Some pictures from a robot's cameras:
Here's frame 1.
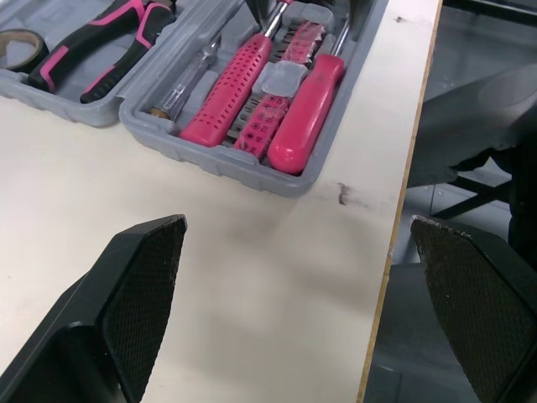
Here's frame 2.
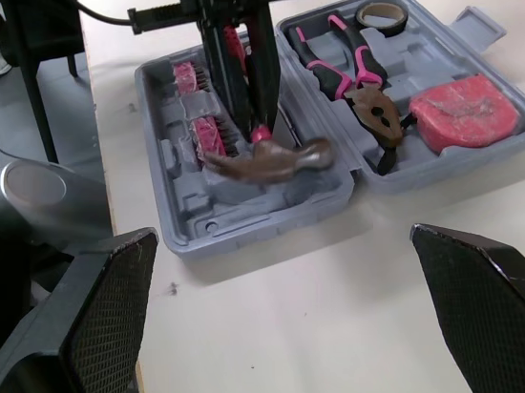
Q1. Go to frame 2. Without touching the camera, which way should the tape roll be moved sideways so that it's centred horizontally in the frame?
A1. left

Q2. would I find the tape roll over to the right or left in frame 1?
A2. left

